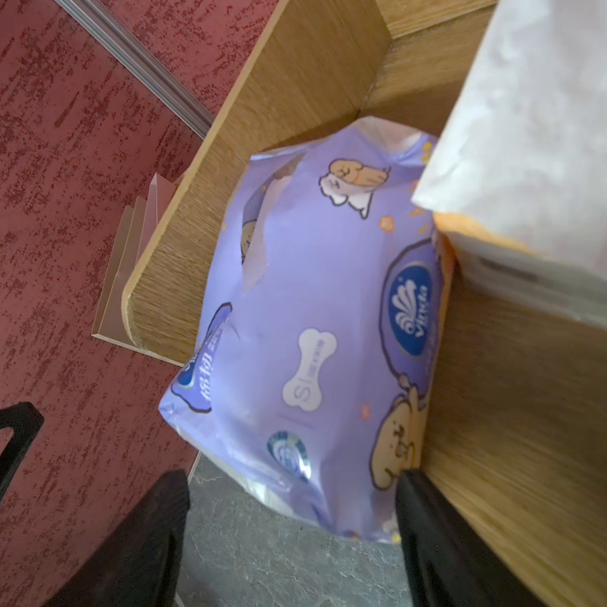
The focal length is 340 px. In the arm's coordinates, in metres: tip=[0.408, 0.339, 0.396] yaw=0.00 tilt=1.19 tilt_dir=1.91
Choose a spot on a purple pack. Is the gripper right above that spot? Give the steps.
Purple pack: pixel (297, 395)
Spot straight below the gripper: (291, 492)
Error right in the picture ~ 0.010 m
Error up in the picture ~ 0.021 m
Picture right, in the arm's axes = (cos(yaw), sin(yaw)) = (cos(0.00), sin(0.00)) = (1.000, 0.000)
Picture up, in the arm's axes = (-sin(yaw), cos(yaw)) = (0.000, 1.000)
Move = error right * picture right + error up * picture up = 0.010 * (1.000, 0.000) + 0.021 * (0.000, 1.000) = (0.010, 0.021) m
Goal = tip + move = (0.408, 0.339) + (0.010, 0.021) = (0.418, 0.360) m
Distance to move = sqrt(0.010**2 + 0.021**2) = 0.023 m
Lined up (within 0.02 m)? 0.023 >= 0.02, so no
